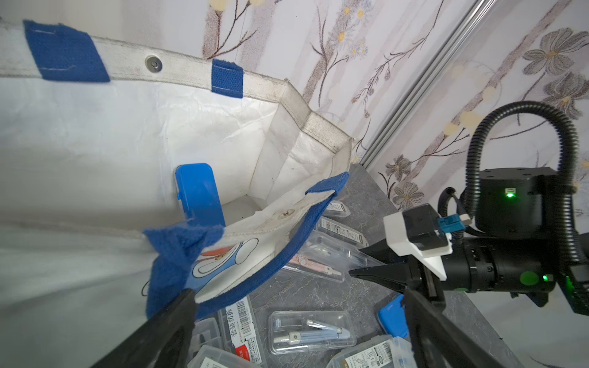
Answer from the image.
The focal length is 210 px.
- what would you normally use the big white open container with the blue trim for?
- storing or carrying things
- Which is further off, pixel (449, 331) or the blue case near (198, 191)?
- I'd go with the blue case near (198, 191).
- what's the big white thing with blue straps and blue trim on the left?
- it's an open white fabric bag or bin with blue edging.
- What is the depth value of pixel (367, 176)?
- About 757 mm.
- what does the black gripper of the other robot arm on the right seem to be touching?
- a clear plastic case
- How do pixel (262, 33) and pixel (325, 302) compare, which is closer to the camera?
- Pixel (325, 302) is in front.
